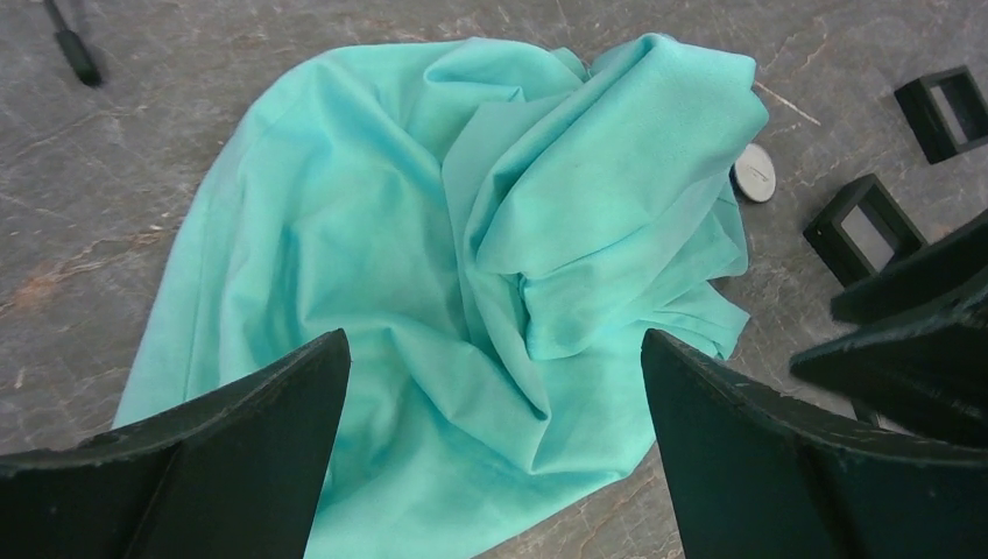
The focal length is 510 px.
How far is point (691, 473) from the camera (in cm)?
11.2
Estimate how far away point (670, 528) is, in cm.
27.0
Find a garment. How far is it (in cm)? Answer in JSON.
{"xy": [464, 204], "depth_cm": 24.3}
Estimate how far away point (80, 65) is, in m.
0.228
